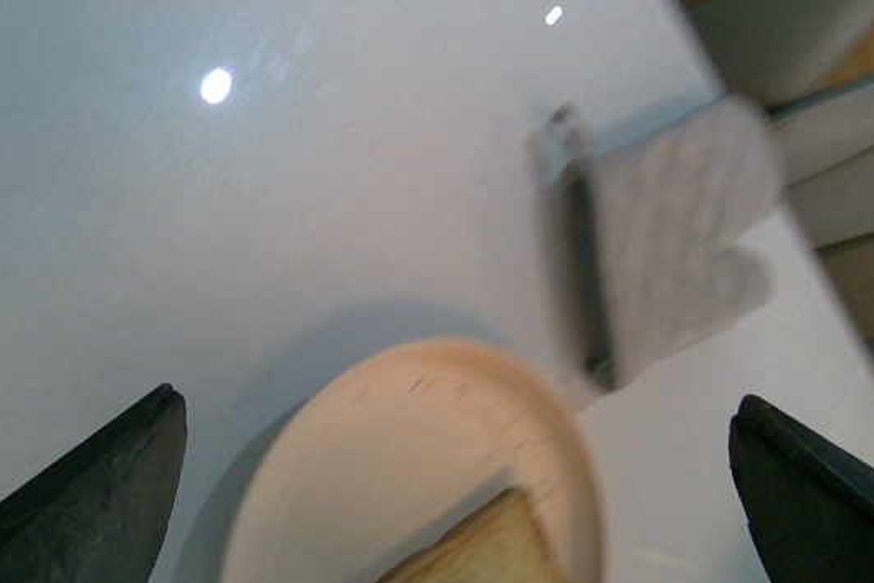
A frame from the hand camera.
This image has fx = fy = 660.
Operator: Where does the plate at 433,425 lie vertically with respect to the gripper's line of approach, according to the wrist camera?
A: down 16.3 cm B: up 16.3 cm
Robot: A
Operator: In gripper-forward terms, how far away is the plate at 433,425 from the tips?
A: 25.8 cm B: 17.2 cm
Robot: B
